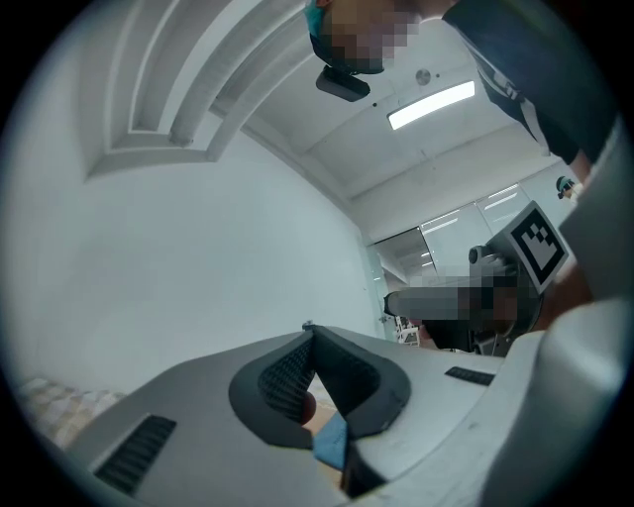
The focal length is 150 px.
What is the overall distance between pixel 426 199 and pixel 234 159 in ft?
10.595

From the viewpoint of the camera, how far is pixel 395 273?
12.010 feet

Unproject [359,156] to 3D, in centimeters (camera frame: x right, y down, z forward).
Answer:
(74.5, -174.8, 239.5)

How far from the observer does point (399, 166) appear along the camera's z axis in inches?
101.81

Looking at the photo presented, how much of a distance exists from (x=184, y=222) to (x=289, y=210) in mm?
752

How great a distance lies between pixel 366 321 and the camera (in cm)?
156.8

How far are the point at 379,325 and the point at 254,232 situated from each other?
1985 millimetres

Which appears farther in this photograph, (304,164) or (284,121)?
(304,164)

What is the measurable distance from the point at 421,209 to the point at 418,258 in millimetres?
1445

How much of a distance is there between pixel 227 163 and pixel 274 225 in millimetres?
506

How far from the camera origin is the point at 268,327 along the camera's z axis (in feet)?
2.158

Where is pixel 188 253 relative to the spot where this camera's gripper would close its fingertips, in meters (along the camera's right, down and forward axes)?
(-0.519, -0.048, 0.372)

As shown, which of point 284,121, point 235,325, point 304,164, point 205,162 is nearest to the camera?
point 235,325

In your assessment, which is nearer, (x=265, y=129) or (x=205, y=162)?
(x=205, y=162)

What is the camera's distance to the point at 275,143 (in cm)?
160.3

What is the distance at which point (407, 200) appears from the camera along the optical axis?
2726 mm

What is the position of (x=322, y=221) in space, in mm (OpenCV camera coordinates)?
(45, -332, 1549)

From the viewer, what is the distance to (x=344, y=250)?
69.07 inches

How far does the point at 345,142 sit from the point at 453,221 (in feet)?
8.014

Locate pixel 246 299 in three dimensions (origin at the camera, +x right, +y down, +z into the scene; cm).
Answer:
(-32.4, 21.2, 61.8)

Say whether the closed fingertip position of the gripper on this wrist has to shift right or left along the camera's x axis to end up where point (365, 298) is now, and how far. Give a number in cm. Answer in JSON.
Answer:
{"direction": "right", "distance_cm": 57.3}

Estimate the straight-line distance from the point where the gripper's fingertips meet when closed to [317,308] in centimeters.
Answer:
94.6

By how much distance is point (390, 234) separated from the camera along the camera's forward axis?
9.373ft

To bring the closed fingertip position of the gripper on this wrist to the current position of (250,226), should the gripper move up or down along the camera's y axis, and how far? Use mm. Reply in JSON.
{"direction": "up", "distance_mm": 201}

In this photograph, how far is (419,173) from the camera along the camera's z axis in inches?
102.59

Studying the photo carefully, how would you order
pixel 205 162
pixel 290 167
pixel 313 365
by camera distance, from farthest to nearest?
pixel 290 167 → pixel 205 162 → pixel 313 365

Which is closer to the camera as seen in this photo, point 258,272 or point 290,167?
point 258,272
